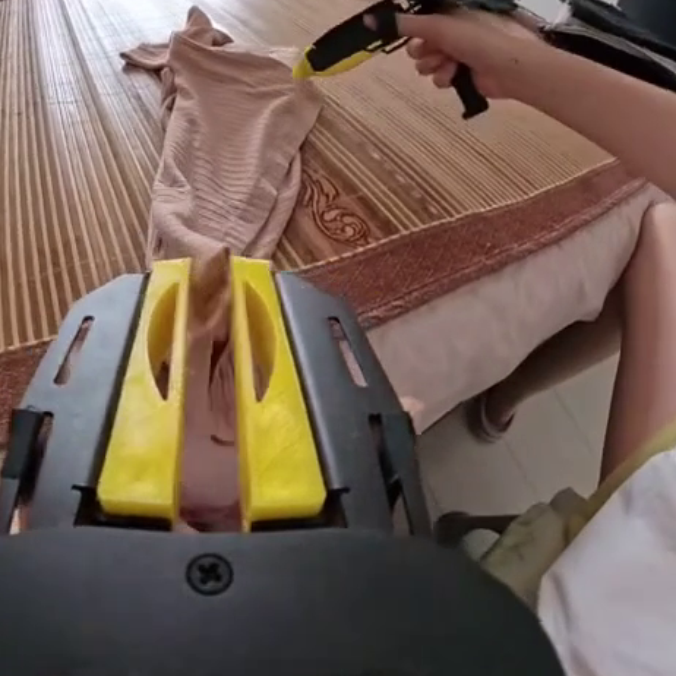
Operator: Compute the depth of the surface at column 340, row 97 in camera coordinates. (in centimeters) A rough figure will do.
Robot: about 53 cm
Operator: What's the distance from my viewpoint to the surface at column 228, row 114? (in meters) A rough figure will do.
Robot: about 0.43 m
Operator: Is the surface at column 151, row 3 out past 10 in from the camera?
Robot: yes
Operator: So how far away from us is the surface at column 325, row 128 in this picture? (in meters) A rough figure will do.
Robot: about 0.47 m
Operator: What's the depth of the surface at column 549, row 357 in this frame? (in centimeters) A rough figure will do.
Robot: about 88 cm
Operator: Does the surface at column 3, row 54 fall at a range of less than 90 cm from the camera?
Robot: yes
